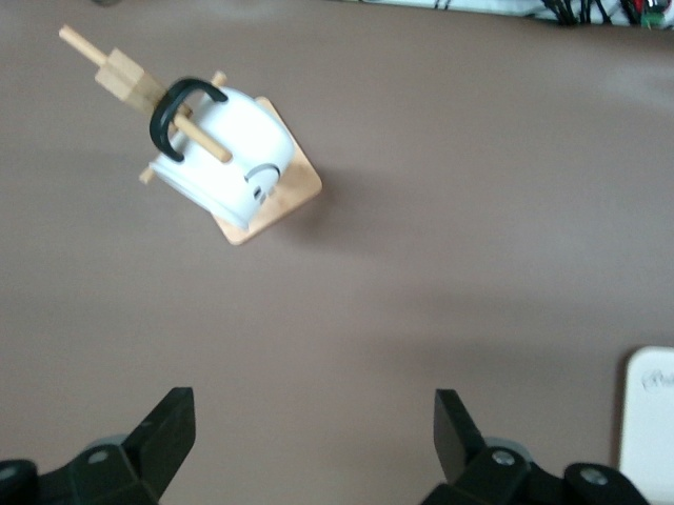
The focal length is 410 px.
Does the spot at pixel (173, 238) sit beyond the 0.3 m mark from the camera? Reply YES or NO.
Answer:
YES
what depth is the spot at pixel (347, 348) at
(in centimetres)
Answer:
Approx. 60.3 cm
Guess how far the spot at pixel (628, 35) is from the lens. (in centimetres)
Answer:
Approx. 58.0 cm
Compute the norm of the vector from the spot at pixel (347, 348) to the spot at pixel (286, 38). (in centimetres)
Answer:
Approx. 46.7 cm
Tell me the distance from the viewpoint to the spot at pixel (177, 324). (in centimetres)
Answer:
Approx. 61.3 cm
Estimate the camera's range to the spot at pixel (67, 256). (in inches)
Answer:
Approx. 24.3 in
